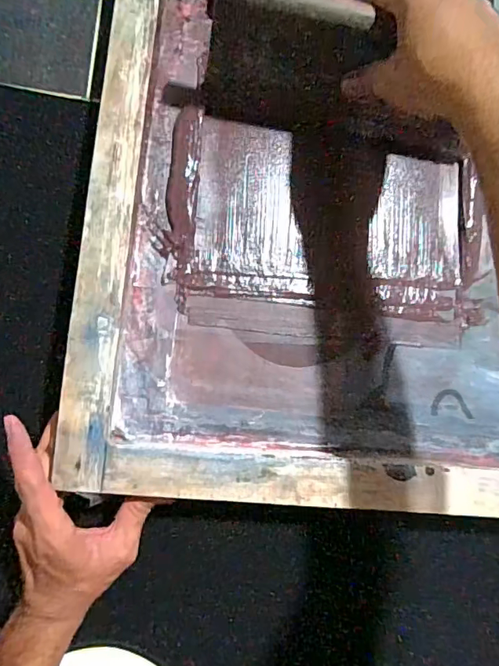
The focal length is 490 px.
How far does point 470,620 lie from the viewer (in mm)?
493

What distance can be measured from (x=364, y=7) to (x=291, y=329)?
0.807 ft

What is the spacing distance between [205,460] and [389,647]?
311 mm

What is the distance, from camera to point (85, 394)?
1.174ft

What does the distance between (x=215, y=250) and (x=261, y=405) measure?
0.14 metres

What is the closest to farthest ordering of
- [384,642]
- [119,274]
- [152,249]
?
[119,274], [152,249], [384,642]

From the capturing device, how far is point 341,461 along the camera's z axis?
0.38 m

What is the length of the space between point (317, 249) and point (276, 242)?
0.04 m

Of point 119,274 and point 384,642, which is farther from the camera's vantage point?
point 384,642

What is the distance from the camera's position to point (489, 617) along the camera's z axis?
487 mm

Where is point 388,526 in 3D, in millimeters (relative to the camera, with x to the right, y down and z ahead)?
(149, 207, 528)

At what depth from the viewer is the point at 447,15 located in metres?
0.30

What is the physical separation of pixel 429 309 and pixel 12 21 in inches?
17.56

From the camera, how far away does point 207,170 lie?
41.9cm

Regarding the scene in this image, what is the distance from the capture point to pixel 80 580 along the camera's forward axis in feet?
1.18

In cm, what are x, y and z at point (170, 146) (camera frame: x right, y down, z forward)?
(-6.8, -16.1, 41.5)

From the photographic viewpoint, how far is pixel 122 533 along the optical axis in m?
0.37

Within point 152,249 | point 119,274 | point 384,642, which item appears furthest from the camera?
point 384,642

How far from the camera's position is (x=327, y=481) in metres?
0.38

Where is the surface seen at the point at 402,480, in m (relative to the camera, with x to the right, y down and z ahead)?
(0.121, 0.117, 0.391)

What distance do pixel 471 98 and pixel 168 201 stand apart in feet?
0.79

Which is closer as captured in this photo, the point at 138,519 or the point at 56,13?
the point at 138,519

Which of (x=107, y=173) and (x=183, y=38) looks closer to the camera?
(x=107, y=173)
